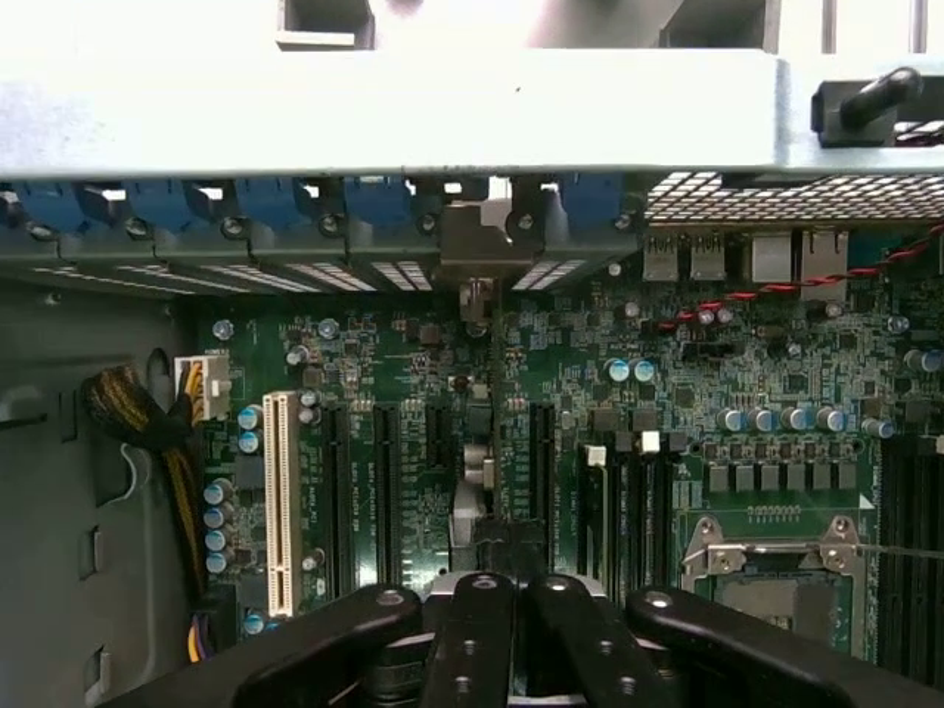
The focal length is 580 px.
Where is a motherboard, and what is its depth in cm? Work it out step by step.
Pixel: (608, 438)
Edges: (204, 439), (881, 466)
Size in pixels = √((881 - 204)² + (466 - 439)²) = 678 px
Actual size ≈ 27.5 cm
Distance = focal length · actual size / size in pixels = 580 · 27.5 / 678 = 23.5 cm
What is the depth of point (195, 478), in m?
0.224
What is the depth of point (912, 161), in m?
0.083
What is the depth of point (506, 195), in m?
0.123
